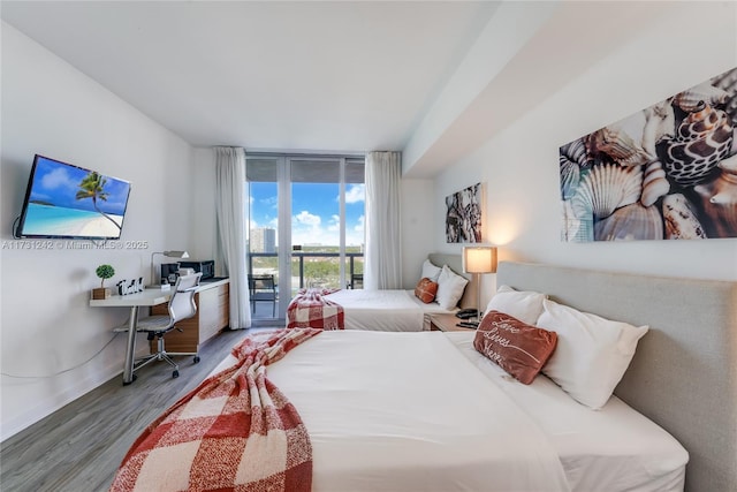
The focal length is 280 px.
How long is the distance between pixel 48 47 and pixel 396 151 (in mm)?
3740

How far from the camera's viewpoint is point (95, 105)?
2.57 metres

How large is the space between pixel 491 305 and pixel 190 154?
4.57m

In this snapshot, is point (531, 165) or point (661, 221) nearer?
point (661, 221)

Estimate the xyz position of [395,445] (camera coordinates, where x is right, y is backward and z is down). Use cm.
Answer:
(10, -97, 70)

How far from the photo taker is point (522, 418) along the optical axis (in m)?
1.08

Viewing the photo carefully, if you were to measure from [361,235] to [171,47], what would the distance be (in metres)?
3.24

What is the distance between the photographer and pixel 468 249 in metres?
2.64

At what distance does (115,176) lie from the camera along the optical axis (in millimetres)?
2824

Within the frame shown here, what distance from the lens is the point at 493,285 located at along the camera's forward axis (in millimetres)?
2730

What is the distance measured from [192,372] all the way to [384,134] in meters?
3.57

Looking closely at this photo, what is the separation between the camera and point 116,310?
2805mm

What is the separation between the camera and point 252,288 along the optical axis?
4527 millimetres

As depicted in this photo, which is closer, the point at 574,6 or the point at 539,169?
the point at 574,6

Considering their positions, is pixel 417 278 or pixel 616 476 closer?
pixel 616 476

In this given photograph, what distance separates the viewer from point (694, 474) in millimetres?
1028

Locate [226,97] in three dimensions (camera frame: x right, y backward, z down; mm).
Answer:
(-1429, -2771, -1493)

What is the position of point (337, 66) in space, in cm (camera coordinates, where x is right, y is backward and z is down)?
(-25, -227, -148)

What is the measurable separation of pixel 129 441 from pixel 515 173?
3.52 metres

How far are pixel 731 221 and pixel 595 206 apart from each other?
587 mm

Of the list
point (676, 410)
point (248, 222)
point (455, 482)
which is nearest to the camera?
point (455, 482)

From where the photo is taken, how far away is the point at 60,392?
2.22 metres

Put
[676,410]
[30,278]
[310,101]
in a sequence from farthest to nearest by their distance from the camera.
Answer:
[310,101]
[30,278]
[676,410]
